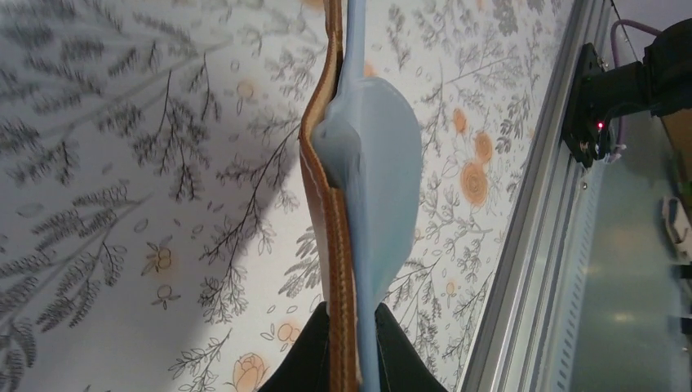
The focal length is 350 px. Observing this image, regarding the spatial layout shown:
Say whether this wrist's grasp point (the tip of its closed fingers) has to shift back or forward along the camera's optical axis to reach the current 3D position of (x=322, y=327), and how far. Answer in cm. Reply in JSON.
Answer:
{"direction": "back", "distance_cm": 2.0}

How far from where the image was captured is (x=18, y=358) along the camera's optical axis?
125mm

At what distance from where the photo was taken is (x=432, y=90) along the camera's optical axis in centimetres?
29.0

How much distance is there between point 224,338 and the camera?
0.549ft

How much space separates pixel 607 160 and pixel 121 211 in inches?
23.58

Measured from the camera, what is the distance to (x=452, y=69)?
0.31m

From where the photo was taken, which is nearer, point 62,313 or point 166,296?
point 62,313

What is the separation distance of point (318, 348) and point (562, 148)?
0.46 metres

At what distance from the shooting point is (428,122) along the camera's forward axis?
0.921ft

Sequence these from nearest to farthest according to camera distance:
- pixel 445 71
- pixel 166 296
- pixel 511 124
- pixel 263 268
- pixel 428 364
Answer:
pixel 166 296 < pixel 263 268 < pixel 428 364 < pixel 445 71 < pixel 511 124

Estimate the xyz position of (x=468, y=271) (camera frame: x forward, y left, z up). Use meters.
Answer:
(0.289, -0.099, -0.063)

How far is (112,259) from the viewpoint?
0.14m

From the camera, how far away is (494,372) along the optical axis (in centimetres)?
29.0

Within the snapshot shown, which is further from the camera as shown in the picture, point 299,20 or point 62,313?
point 299,20

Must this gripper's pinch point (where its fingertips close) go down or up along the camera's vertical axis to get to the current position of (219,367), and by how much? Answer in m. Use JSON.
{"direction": "down", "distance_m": 0.046}

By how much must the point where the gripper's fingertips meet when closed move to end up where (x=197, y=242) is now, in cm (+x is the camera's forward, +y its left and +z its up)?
(7.0, 7.3, 1.2)

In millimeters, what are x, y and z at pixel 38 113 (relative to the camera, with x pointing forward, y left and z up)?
(136, 121, 32)

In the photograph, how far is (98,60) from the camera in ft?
0.49

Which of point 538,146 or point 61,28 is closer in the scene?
point 61,28

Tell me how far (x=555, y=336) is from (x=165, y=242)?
373 millimetres

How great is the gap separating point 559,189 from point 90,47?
17.52 inches

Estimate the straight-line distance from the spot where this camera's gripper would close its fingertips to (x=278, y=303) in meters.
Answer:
0.10

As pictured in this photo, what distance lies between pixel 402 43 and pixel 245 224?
0.19 meters

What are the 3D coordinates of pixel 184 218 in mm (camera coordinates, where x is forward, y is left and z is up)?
(164, 76, -11)

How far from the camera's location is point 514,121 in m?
0.37

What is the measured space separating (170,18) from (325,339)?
0.569 feet

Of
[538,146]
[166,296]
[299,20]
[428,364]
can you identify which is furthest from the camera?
[538,146]
